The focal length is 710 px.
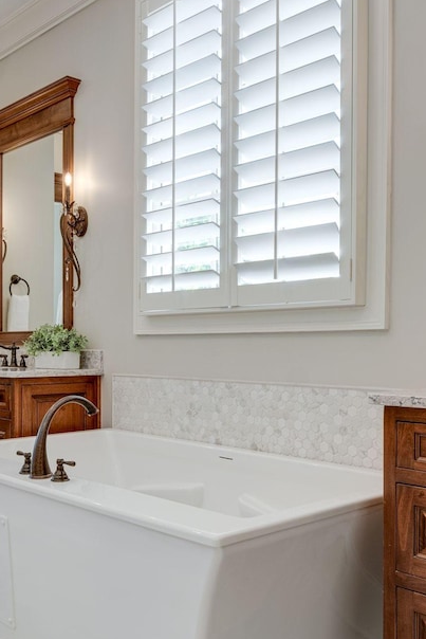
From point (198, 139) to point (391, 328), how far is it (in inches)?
48.4

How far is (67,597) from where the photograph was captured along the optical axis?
2.01 meters

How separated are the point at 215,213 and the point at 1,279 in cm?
197

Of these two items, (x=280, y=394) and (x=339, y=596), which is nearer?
(x=339, y=596)

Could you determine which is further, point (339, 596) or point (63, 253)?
point (63, 253)

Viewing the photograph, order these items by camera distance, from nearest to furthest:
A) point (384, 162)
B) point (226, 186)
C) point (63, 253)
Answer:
1. point (384, 162)
2. point (226, 186)
3. point (63, 253)

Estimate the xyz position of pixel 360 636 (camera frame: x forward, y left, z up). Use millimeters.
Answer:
(2114, -445, -953)

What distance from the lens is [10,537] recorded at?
2231mm

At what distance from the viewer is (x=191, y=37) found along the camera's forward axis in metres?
3.18

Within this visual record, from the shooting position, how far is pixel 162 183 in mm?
3304

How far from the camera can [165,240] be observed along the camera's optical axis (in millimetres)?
3271

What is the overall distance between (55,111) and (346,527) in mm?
3021

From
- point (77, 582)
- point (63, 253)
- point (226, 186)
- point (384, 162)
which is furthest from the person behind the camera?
point (63, 253)

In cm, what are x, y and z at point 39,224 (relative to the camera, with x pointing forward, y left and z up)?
(412, 101, 55)

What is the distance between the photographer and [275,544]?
172cm

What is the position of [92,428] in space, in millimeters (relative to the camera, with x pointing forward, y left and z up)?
(3641, 628, -570)

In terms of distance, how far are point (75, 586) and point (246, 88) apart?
1.98 m

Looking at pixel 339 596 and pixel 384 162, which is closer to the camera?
pixel 339 596

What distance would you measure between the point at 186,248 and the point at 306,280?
2.24 feet

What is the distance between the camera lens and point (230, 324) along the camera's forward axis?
3.01 m

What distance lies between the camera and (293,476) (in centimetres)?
255

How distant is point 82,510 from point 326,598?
0.72 meters

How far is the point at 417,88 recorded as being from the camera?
2.43 metres
